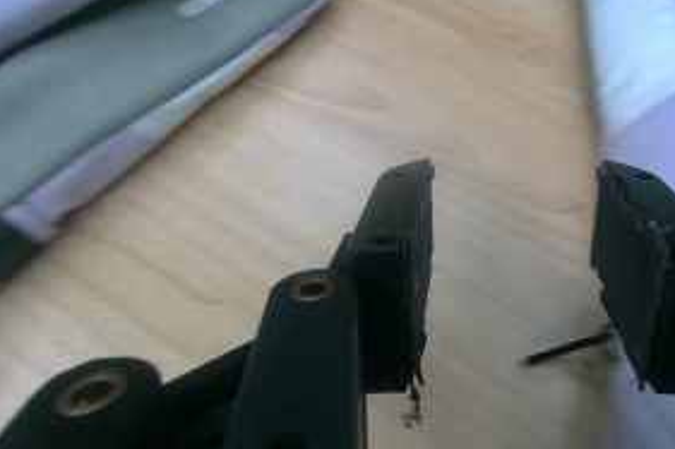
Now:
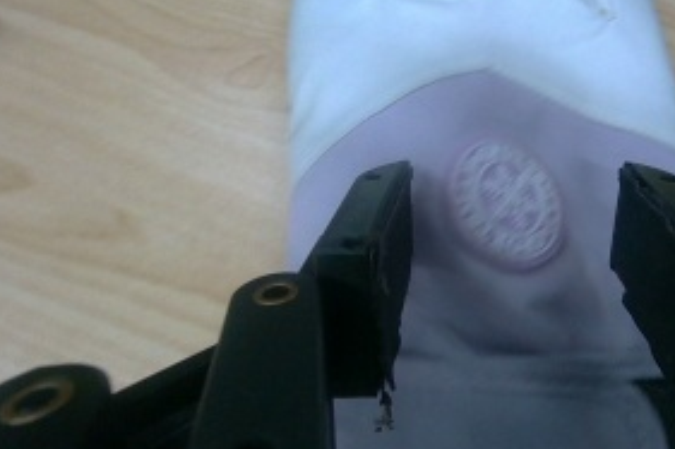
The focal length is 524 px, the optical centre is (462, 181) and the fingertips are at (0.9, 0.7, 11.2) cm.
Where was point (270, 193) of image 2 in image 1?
[563, 140]
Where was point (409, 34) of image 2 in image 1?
out of view
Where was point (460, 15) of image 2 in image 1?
out of view
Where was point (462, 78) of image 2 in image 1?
out of view
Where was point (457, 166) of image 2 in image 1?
out of view
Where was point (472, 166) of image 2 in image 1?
out of view
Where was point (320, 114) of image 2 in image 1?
[643, 82]
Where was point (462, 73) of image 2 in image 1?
out of view
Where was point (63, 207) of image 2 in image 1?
[417, 127]
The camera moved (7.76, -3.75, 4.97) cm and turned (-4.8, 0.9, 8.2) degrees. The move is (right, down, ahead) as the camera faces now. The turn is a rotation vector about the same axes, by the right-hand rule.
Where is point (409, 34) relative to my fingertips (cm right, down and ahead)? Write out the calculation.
In image 1: out of view, so can't triangulate
Depth by eye: about 11.3 cm
Right of the camera = (x - centre x) * depth / focal length = (409 - 462) * 11.3 / 524 = -1.1 cm
Down from the camera = (y - centre y) * depth / focal length = (34 - 181) * 11.3 / 524 = -3.2 cm
From the fingertips = (right, down, depth) - fingertips = (-1.1, -3.2, 11.3) - (0.9, 0.7, 11.2) = (-2.0, -3.9, 0.1) cm
Would the fingertips close on that exact spot? no
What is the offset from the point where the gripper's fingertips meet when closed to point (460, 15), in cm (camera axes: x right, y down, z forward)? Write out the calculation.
In image 1: out of view, so can't triangulate
Depth by eye: about 11.6 cm
Right of the camera = (x - centre x) * depth / focal length = (460 - 462) * 11.6 / 524 = 0.0 cm
Down from the camera = (y - centre y) * depth / focal length = (15 - 181) * 11.6 / 524 = -3.7 cm
From the fingertips = (right, down, depth) - fingertips = (0.0, -3.7, 11.6) - (0.9, 0.7, 11.2) = (-0.9, -4.4, 0.4) cm
Would the fingertips close on that exact spot? no
